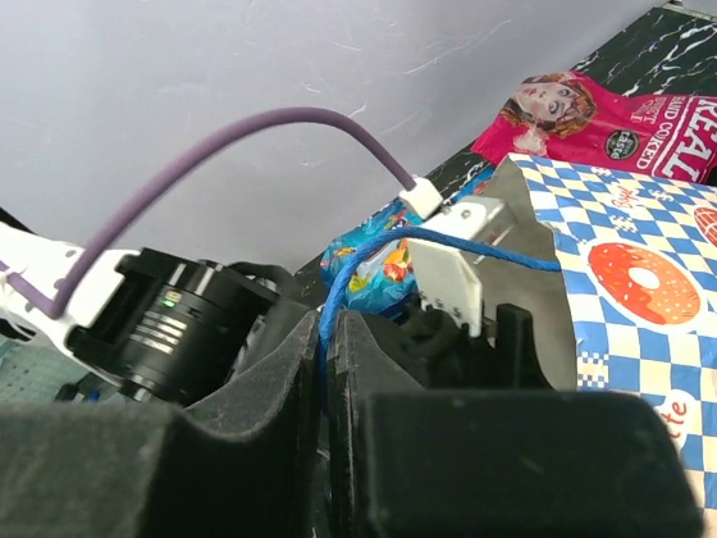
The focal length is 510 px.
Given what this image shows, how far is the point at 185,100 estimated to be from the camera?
0.657 meters

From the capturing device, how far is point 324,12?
2.074ft

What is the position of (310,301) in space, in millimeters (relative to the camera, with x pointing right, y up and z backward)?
(-73, -49, -764)

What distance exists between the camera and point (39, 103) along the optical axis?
2.020 feet

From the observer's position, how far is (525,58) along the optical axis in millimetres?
738

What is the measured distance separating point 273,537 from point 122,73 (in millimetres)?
677

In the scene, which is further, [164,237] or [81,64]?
[164,237]

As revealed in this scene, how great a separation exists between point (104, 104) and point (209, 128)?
0.433ft

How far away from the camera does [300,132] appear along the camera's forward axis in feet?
2.373

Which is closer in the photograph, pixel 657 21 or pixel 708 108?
pixel 708 108

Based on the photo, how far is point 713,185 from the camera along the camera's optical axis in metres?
0.510

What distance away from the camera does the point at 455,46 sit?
701 mm

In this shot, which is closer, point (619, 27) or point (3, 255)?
point (3, 255)

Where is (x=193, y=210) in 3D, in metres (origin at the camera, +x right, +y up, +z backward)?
(-0.249, 0.088, -0.759)

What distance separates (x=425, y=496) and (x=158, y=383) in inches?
8.82

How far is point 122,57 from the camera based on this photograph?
0.608 meters

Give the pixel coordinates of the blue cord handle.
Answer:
(334, 293)

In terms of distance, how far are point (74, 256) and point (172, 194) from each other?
47.7cm
